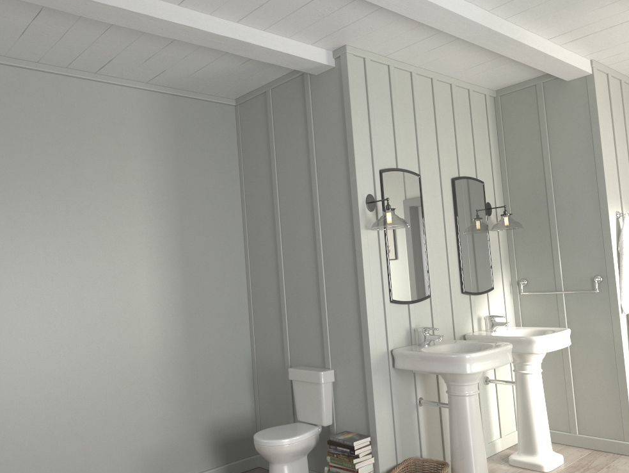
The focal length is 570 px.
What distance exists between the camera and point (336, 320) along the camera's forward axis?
142 inches

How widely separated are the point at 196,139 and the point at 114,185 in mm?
754

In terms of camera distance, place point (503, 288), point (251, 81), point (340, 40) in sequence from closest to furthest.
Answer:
point (340, 40) → point (251, 81) → point (503, 288)

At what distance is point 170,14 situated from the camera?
2.79 m

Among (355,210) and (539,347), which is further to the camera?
(539,347)

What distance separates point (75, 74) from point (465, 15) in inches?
92.2

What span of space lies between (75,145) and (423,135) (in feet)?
7.62

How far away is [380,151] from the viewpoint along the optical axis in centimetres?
366

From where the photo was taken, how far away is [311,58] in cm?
345

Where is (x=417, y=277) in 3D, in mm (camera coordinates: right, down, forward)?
(673, 271, 3761)

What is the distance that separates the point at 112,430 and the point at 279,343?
124 centimetres

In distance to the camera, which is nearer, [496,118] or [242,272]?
[242,272]

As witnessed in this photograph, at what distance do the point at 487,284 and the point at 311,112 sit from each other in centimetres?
187

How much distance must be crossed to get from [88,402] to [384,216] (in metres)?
2.11

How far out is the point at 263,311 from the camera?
4.13m

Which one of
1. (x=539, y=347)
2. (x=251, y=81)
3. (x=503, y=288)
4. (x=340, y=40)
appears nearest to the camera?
(x=340, y=40)

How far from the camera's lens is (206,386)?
12.9 feet

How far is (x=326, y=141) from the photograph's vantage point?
366 cm

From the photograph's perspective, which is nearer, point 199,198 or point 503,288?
point 199,198

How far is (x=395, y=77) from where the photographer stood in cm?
385

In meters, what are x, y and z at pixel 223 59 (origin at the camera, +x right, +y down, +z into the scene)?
(-0.57, -1.12, 3.56)

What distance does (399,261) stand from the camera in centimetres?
365

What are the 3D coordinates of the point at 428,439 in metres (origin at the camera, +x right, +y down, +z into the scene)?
(0.73, 1.31, 3.69)
